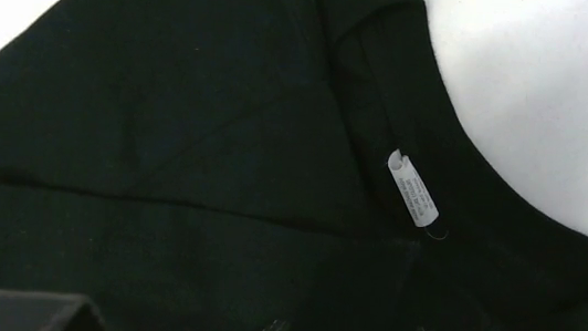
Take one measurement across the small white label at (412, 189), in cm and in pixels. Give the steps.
Actual size ≈ 3.1 cm
Endpoints: (394, 152), (429, 224)
Size in the image = sqrt((429 - 394)^2 + (224 - 152)^2) = 80 px
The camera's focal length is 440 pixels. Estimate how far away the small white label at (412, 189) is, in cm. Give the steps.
Depth = focal length * actual size / size in the image = 440 * 3.1 / 80 = 17.1 cm
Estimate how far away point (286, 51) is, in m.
0.155
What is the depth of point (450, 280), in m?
0.163
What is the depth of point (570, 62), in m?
0.156
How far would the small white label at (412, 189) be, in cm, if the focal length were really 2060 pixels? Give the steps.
Depth = focal length * actual size / size in the image = 2060 * 3.1 / 80 = 79.8 cm
